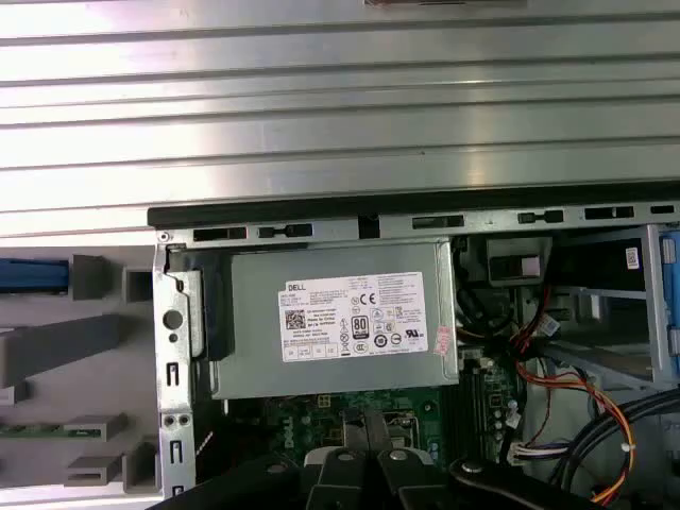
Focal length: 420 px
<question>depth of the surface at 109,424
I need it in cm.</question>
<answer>34.7cm from the camera.</answer>
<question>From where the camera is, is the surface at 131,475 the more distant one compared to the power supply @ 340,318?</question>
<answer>Yes</answer>
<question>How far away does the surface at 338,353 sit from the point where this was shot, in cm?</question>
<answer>22.2cm or so.</answer>
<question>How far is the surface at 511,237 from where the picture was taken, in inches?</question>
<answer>9.0in, roughly.</answer>
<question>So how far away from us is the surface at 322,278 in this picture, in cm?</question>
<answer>It's 22.3cm away.</answer>
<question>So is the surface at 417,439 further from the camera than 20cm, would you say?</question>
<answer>Yes</answer>
